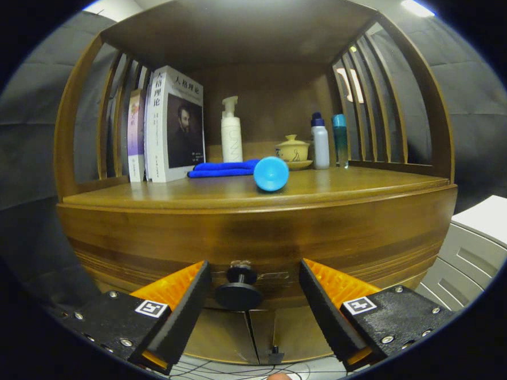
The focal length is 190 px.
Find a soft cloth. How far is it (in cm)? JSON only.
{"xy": [207, 169], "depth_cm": 35.8}
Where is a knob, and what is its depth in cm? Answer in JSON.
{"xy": [238, 296], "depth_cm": 11.3}
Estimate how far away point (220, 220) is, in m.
0.147
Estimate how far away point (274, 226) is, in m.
0.146
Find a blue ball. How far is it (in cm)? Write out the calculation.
Pixel: (271, 169)
Endpoints: (253, 170), (288, 176)
Size in the image = √((288 - 253)² + (176 - 170)²) = 36 px
Real size ≈ 3.1 cm
Distance from the camera = focal length · real size / size in the image = 190 · 3.1 / 36 = 16.4 cm
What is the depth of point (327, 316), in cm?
6.7
